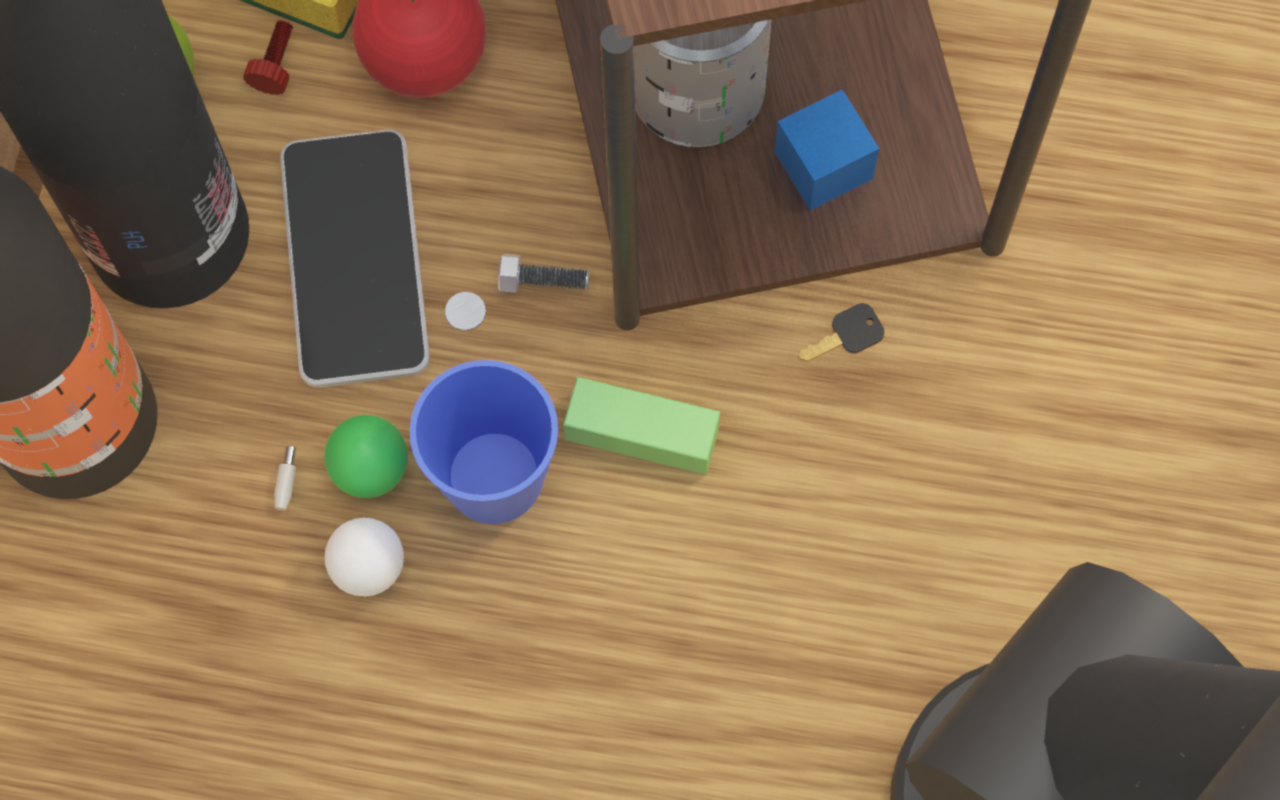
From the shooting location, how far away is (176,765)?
1208mm

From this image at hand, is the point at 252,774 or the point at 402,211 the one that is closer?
the point at 252,774

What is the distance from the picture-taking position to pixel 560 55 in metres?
1.335

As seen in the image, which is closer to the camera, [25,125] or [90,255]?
[25,125]

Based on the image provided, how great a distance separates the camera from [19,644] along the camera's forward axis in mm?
1229

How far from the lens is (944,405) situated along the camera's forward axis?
4.155 feet

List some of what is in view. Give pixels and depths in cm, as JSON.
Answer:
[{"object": "ball", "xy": [364, 557], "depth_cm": 120.2}, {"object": "can", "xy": [702, 84], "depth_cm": 122.9}]

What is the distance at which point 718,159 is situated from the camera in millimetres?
1303

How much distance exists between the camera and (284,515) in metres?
1.250

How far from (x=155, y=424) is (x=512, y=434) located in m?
0.188

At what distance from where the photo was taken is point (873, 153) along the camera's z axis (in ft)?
4.146

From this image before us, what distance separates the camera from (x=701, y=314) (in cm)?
128.4

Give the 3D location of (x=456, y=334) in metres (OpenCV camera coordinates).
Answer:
(-0.098, -0.035, 1.282)

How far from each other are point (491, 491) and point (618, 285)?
0.127m

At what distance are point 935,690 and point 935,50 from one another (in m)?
0.355

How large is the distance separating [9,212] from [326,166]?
0.297 m

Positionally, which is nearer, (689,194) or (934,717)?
(934,717)

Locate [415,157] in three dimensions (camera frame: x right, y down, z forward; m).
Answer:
(-0.123, -0.132, 1.315)
